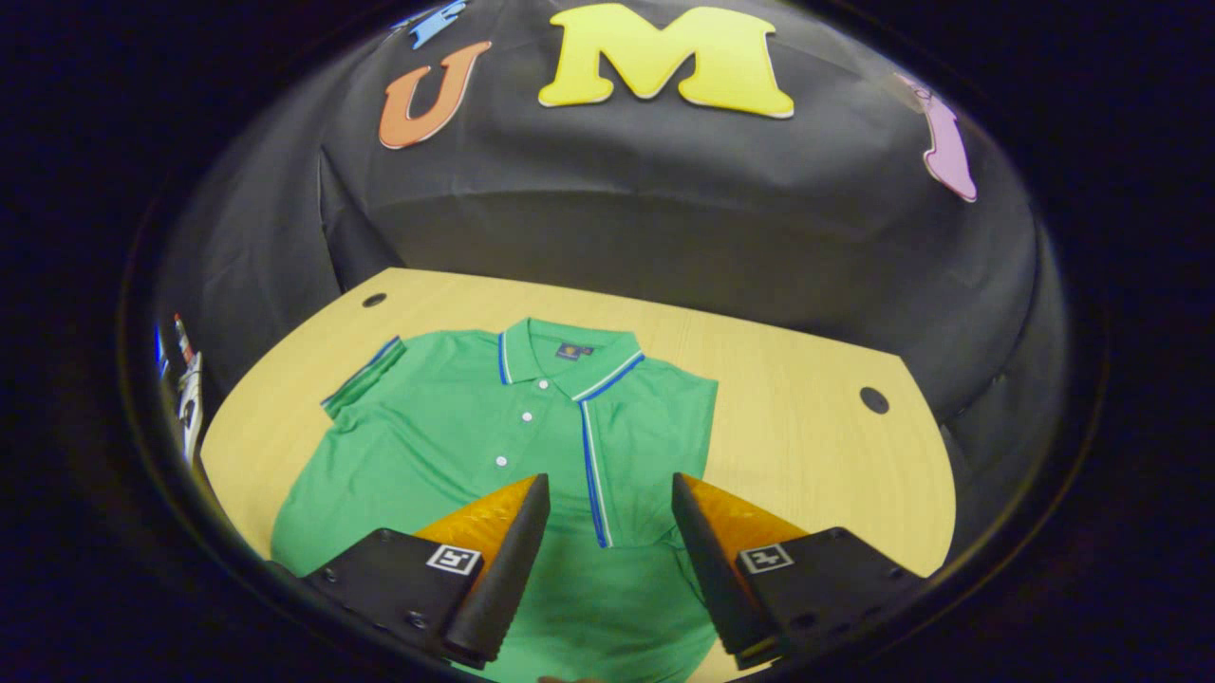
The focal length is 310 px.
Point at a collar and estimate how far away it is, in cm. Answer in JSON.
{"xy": [584, 380], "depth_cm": 32.1}
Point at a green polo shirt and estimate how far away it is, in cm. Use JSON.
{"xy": [475, 409], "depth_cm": 27.2}
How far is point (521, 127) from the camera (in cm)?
32.3
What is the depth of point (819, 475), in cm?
21.5
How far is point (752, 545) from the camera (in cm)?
7.3
